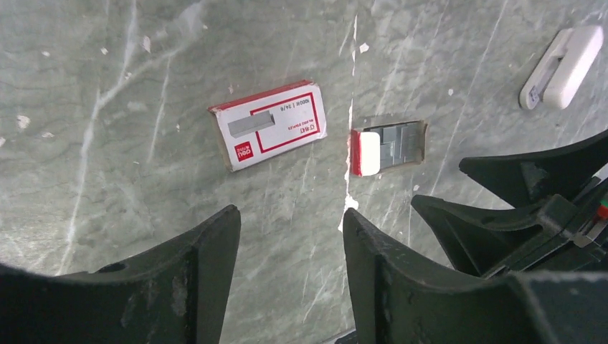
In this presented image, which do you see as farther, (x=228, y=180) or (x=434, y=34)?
(x=434, y=34)

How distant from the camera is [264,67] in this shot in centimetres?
19.3

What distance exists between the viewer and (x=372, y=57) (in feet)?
0.765

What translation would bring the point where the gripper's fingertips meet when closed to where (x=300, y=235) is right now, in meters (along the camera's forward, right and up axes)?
(0.092, 0.004, -0.030)

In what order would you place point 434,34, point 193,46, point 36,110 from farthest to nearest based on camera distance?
1. point 434,34
2. point 193,46
3. point 36,110

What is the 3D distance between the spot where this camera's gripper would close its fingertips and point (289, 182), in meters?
0.076

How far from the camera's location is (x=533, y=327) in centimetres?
3.1

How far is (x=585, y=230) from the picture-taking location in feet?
0.485

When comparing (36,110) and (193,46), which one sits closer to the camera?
(36,110)

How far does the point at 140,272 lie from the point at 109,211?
0.403ft

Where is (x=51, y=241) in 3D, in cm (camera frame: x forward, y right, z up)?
(16.0, -13.2, -3.5)

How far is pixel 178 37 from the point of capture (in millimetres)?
166

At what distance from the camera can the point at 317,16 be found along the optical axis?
202mm

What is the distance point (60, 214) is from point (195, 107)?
89 mm

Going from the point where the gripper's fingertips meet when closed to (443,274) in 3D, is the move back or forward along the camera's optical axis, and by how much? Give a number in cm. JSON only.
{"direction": "back", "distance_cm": 8.0}

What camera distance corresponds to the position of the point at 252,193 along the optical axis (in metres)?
0.211

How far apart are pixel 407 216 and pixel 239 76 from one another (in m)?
0.208

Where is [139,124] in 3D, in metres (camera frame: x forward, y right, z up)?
(0.167, -0.089, 0.027)

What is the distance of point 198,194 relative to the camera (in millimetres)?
193

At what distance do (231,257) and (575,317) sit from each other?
11.5 centimetres

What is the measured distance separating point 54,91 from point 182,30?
0.068 meters

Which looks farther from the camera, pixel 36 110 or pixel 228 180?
pixel 228 180

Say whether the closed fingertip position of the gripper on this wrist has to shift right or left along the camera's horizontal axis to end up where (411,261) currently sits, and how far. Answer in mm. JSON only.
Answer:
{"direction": "right", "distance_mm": 35}

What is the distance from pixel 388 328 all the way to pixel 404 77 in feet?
0.742

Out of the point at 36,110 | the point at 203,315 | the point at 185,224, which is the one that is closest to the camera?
the point at 203,315

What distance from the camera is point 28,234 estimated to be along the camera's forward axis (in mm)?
154

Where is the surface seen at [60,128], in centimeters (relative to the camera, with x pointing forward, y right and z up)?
(15.0, -11.9, 2.2)
